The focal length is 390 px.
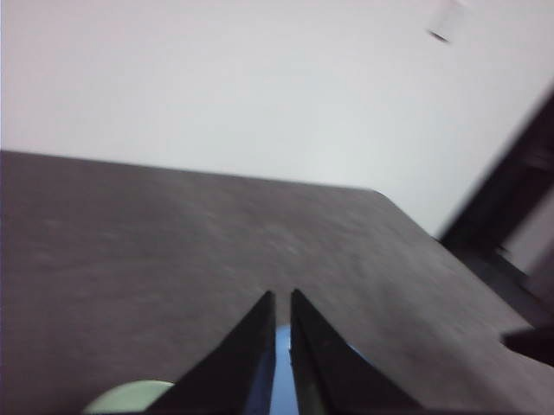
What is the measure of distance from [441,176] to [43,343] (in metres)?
1.305

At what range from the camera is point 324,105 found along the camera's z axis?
0.958 metres

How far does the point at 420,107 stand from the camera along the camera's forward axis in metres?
1.130

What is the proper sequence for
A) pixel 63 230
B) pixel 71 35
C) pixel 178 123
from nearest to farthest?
pixel 63 230 < pixel 71 35 < pixel 178 123

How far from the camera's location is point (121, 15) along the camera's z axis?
640 mm

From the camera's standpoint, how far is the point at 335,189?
1161 millimetres

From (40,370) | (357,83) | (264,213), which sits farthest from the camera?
(357,83)

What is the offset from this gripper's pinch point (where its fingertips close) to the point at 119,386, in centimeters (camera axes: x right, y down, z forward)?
(-17.5, 16.0, 29.6)

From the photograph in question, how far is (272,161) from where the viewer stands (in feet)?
3.227

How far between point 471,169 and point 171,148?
1130 mm

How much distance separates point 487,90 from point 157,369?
1.228 meters

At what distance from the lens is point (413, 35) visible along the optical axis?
961mm

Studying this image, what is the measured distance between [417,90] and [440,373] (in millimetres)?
740

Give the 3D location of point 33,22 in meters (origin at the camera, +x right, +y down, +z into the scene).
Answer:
(-0.375, -0.278, 0.588)

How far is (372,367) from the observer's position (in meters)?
0.079

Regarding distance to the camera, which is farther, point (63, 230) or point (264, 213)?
point (264, 213)

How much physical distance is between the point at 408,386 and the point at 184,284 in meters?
0.373

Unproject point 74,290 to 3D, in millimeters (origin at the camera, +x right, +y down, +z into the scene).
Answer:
(-262, 104, 495)

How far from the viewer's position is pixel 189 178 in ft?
2.808

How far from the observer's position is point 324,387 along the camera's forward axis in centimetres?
7.2

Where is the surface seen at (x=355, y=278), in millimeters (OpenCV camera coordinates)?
(146, 144, 798)

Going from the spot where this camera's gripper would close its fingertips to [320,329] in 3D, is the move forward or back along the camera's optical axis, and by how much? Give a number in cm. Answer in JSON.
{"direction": "back", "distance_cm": 2.9}

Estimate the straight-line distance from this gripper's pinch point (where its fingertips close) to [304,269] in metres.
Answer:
0.633

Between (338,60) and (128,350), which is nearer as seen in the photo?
(128,350)

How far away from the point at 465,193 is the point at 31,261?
148.0 cm

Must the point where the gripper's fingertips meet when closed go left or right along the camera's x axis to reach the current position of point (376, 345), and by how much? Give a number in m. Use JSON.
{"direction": "right", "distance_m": 0.152}

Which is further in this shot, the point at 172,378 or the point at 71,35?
the point at 71,35
